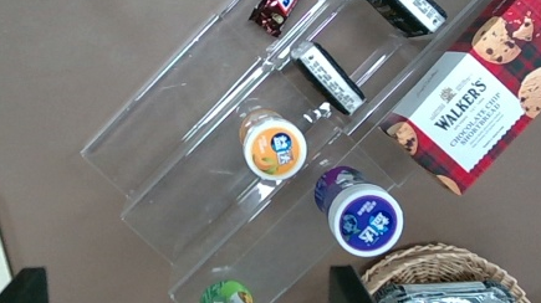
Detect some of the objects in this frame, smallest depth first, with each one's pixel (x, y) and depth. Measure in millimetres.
white bottle purple cap: [367, 221], 373 mm
chocolate candy bar: [312, 58], 442 mm

